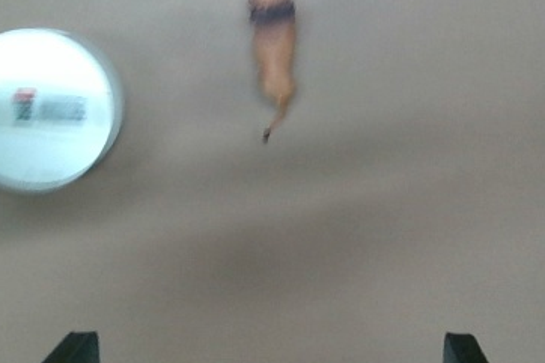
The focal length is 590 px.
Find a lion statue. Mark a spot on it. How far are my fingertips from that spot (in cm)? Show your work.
Where the fingertips would meet: pixel (273, 347), depth ≈ 16.4 cm
Lion statue: pixel (273, 53), depth ≈ 43.2 cm
Ahead = object depth − fingertip depth = 43.2 − 16.4 = 26.8 cm
Right of the fingertips ≈ -1.7 cm
Down from the fingertips ≈ -11.7 cm
Distance = √(ahead² + right² + down²) = √(26.8² + (-1.7)² + (-11.7)²) = 29.3 cm
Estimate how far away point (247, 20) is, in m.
0.47
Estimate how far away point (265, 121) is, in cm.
48.4
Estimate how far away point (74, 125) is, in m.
0.45
